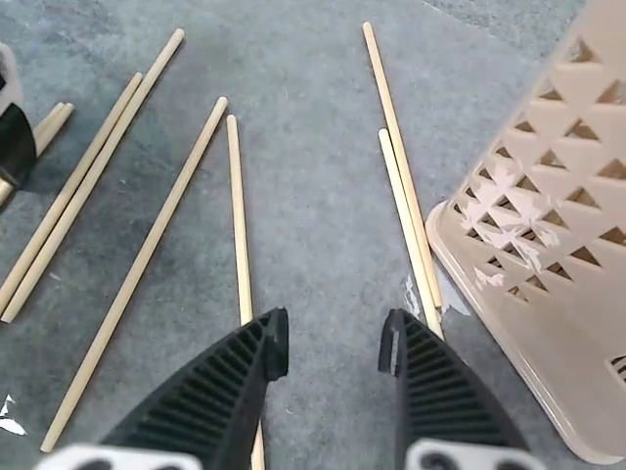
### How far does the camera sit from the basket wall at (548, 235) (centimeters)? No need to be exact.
approx. 16 centimeters

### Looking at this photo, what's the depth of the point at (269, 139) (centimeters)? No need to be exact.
approx. 25 centimeters

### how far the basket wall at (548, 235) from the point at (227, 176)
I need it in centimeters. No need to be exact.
approx. 16 centimeters

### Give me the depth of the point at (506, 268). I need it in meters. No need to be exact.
approx. 0.20 meters

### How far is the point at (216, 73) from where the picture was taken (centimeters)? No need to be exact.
approx. 26 centimeters

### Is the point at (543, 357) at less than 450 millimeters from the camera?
yes

